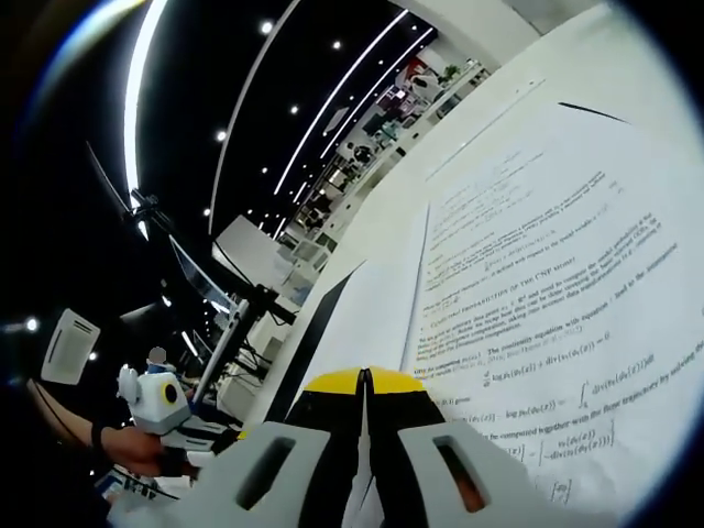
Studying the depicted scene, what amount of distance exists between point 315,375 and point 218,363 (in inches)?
12.46

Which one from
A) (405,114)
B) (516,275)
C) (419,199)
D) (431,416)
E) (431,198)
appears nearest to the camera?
(431,416)

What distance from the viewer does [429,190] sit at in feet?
1.04

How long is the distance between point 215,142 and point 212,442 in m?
3.73

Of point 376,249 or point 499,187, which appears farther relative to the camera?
point 376,249

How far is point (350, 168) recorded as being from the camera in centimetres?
550.9

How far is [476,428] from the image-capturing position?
0.06m

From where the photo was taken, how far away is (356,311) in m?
0.25

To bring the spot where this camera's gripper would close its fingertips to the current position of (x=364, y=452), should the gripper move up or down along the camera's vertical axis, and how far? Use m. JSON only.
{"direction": "down", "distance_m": 0.036}

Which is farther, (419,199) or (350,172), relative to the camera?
(350,172)

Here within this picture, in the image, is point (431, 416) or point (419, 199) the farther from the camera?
point (419, 199)

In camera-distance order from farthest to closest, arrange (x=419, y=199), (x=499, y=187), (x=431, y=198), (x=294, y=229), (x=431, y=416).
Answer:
(x=294, y=229)
(x=419, y=199)
(x=431, y=198)
(x=499, y=187)
(x=431, y=416)

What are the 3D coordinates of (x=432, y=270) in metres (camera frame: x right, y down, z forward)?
(0.052, 0.000, 0.163)

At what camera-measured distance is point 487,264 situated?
0.11 metres

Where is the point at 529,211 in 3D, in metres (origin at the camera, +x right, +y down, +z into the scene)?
(0.096, -0.033, 0.104)

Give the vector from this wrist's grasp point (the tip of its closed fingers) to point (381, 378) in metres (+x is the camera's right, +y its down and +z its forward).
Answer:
(0.005, -0.012, -0.029)

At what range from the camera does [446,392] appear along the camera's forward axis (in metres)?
0.09

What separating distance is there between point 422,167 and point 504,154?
31.2 centimetres

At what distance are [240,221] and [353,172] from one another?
9.839 feet

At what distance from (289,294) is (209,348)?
3.16m

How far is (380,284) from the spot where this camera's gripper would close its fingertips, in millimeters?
124

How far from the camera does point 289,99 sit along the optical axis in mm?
3275

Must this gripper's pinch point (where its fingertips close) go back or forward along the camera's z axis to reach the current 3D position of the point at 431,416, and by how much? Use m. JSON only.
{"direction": "back", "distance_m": 0.061}

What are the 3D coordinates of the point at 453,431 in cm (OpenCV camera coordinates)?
(2.8, 4.9, 5.3)

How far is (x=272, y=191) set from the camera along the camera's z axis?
205.70 inches

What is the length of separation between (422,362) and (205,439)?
11.14 inches

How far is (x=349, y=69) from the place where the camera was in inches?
139.10
